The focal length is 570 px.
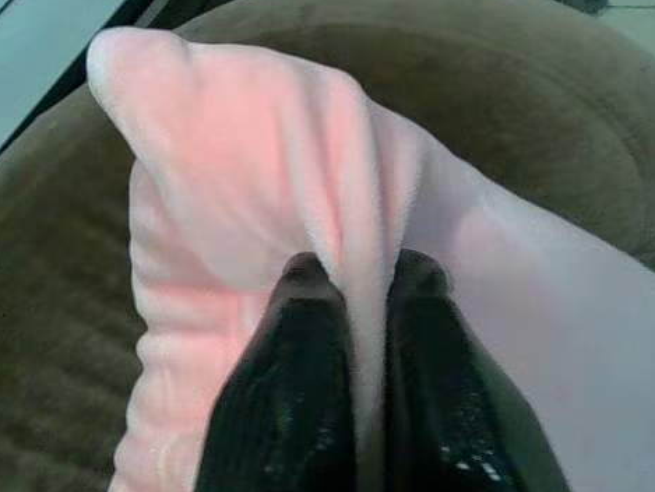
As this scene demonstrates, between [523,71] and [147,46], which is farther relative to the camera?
[523,71]

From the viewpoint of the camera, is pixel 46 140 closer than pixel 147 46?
No

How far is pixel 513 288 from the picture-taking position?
122 millimetres

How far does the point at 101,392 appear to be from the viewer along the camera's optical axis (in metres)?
0.477

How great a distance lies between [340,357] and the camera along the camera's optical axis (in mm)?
66

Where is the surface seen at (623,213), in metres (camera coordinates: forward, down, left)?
(0.470, -0.027, -0.241)

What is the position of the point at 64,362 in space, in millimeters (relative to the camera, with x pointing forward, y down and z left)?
(467, 97, 219)

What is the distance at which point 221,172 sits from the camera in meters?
0.109

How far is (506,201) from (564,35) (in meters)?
0.357

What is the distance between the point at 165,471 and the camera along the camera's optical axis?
12.7cm

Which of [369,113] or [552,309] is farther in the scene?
[552,309]

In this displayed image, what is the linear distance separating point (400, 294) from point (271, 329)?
18 mm

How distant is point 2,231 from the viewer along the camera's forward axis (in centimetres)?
45.6

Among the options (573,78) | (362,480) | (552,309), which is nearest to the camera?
(362,480)

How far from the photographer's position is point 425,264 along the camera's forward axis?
86 millimetres

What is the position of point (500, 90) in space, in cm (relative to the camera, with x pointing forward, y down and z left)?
(43.4, -11.9, -13.2)

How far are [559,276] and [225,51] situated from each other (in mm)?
86

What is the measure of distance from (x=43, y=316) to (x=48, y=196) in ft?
0.327

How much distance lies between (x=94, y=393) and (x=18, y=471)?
8.0cm

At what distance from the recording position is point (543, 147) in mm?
445

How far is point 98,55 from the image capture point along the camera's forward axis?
12.0 cm

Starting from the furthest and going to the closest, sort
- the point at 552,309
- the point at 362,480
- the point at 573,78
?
the point at 573,78, the point at 552,309, the point at 362,480

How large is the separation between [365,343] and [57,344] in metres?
0.458
